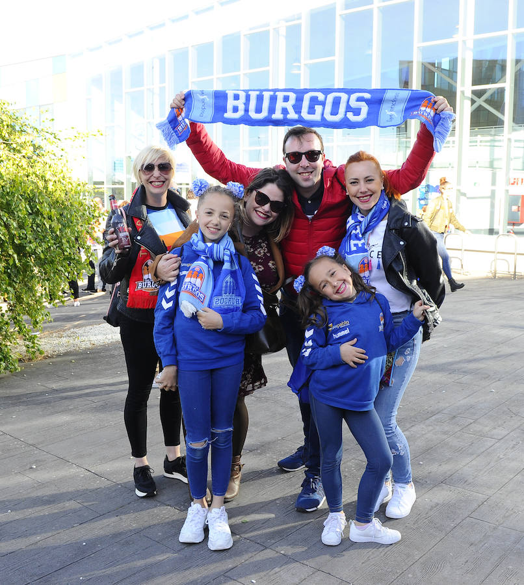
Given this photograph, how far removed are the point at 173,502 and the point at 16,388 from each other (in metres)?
2.95

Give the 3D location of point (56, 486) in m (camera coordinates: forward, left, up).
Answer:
(3.78, 1.27, -1.20)

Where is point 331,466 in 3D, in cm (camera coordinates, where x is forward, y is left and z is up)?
(317, -36, -90)

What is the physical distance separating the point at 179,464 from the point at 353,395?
4.71 feet

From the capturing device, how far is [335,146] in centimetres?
1839

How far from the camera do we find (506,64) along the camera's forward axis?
1509 centimetres

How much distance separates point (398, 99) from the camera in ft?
11.7

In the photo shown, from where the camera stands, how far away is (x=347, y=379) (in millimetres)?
3059

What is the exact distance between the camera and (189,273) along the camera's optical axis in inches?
125

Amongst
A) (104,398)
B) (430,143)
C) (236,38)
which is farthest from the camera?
(236,38)

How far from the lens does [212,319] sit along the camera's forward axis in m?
3.09

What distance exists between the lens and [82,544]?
3.14m

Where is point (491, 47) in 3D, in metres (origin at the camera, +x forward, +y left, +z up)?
(15.37, -5.77, 6.16)

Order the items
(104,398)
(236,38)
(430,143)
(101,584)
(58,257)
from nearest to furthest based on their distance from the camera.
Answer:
1. (101,584)
2. (430,143)
3. (104,398)
4. (58,257)
5. (236,38)

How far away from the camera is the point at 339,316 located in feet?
10.2

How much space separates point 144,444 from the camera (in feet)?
12.3

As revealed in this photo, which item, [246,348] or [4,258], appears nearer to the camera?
[246,348]

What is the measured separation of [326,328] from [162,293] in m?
0.88

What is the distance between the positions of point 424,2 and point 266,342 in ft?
51.8

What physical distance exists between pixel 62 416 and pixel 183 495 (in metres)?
1.81

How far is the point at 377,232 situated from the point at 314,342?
2.17 feet

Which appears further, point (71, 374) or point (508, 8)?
point (508, 8)

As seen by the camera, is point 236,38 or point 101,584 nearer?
point 101,584
